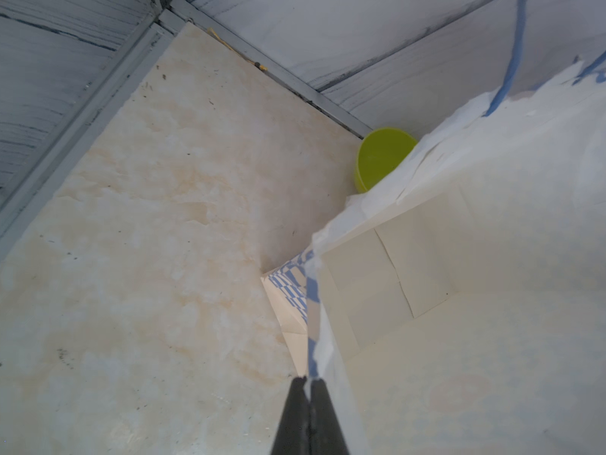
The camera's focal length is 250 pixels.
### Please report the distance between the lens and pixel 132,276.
about 307 millimeters

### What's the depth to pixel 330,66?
about 353 millimeters

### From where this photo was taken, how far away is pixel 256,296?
about 332 millimeters

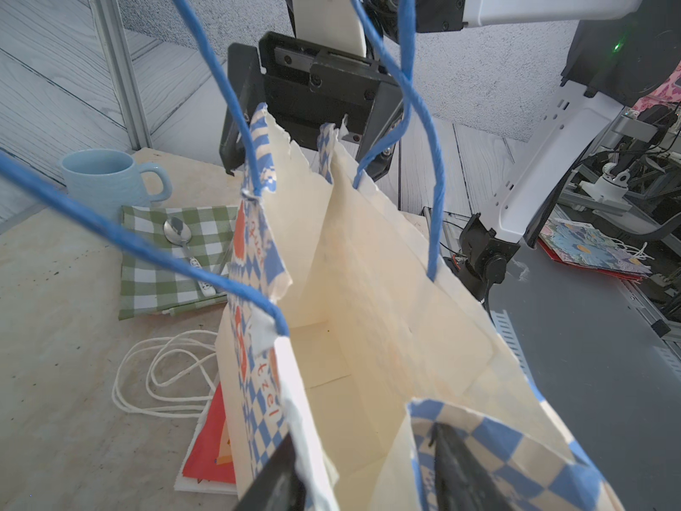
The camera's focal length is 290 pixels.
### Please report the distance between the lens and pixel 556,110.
about 342 millimeters

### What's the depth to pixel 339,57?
about 203 millimeters

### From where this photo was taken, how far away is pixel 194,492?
about 265 millimeters

